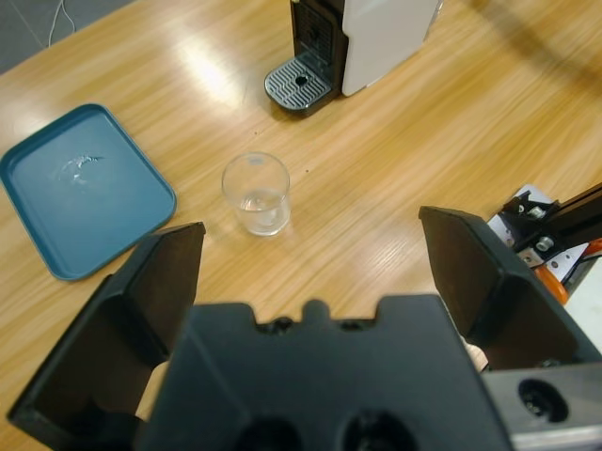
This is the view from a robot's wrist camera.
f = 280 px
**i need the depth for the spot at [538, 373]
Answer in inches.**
1.9 in.

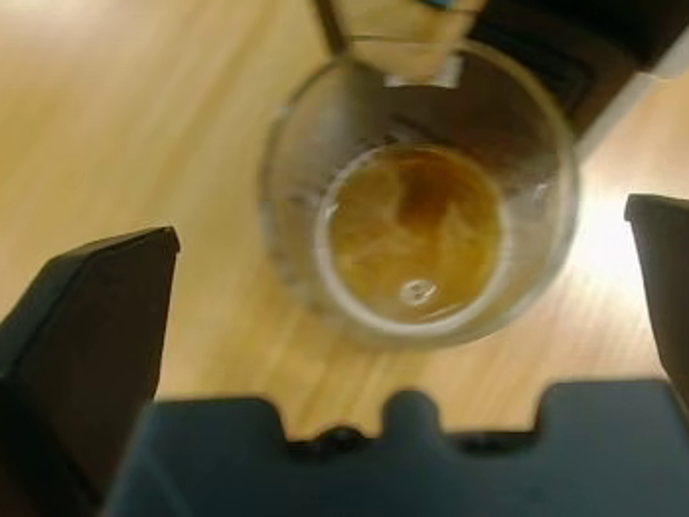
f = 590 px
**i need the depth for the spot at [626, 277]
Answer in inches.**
8.9 in.

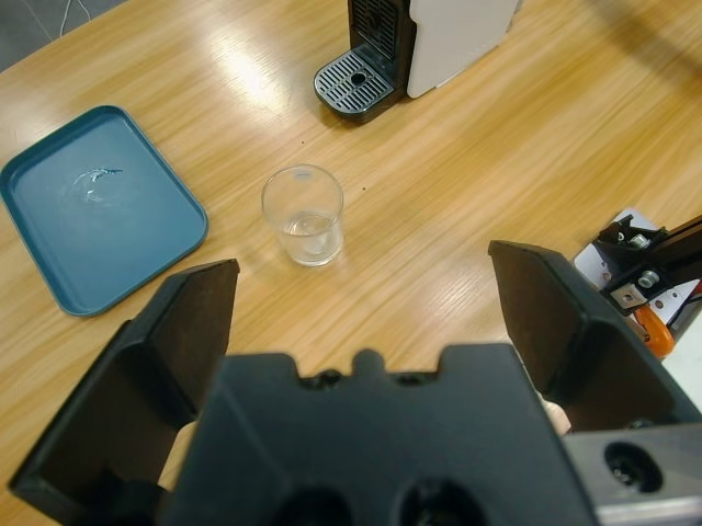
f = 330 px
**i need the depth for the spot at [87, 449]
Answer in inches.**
2.3 in.

